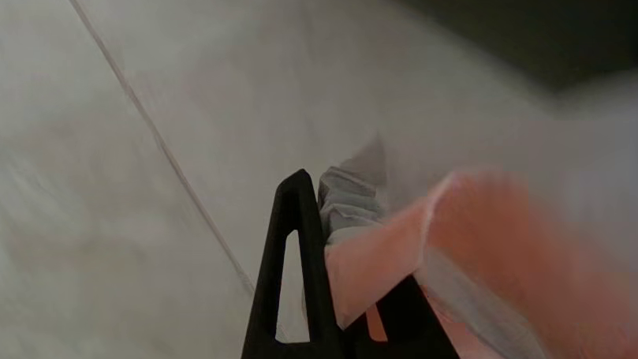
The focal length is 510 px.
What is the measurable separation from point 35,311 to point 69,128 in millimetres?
155

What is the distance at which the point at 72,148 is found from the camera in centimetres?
31.8

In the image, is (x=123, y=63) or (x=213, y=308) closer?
(x=123, y=63)

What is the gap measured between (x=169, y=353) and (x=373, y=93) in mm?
265

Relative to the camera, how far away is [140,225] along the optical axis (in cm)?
35.4

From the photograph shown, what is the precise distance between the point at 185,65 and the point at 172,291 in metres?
0.175

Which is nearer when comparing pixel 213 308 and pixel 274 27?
pixel 274 27

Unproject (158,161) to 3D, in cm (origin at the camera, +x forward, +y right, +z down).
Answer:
(33.5, -10.7, -1.2)

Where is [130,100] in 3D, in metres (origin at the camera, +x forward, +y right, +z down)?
(0.314, -0.118, -0.049)

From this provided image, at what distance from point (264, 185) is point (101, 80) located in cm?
12.7

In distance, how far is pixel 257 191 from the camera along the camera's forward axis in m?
0.362

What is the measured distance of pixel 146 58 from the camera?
305mm

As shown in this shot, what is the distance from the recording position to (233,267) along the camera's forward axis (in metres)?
0.389

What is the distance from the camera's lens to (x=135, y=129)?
0.322m

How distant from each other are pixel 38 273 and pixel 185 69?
18.7cm

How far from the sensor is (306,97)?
33.8 cm

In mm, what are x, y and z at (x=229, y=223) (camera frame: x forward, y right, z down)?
(369, -65, 32)

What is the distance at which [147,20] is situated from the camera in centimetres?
29.6

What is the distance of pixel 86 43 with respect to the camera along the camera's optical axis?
293 millimetres

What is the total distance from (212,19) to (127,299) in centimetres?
21.9
